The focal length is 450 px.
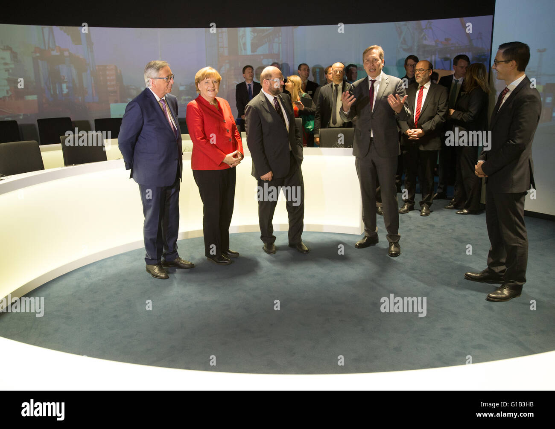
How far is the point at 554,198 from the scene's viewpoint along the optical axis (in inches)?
194

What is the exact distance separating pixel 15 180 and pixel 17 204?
0.21 metres

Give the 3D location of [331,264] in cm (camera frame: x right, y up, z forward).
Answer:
(46, -43, 387)

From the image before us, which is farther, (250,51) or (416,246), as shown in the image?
(250,51)

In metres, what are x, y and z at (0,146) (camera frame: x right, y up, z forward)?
(-2.48, 0.61, 4.04)

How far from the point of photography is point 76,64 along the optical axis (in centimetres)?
755

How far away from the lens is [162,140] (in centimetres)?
349

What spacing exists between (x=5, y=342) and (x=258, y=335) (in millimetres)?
1804

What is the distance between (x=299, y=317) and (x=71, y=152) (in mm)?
3211

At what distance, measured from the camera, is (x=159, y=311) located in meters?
3.07

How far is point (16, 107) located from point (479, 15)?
285 inches

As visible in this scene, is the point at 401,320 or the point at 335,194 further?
the point at 335,194

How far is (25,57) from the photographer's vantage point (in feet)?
23.3

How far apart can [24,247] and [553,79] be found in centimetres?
528

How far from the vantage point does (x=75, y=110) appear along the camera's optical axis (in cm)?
768

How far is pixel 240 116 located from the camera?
23.4ft

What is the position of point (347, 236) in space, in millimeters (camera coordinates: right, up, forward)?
(722, -226, 4645)

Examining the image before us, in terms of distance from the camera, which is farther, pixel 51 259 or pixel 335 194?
pixel 335 194

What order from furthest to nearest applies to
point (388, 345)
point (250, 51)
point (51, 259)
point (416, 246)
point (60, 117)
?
point (250, 51)
point (60, 117)
point (416, 246)
point (51, 259)
point (388, 345)

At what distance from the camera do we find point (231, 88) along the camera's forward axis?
27.2 feet

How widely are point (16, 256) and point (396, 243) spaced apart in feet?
10.1

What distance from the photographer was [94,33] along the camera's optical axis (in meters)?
7.61

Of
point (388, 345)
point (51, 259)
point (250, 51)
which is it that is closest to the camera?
point (388, 345)
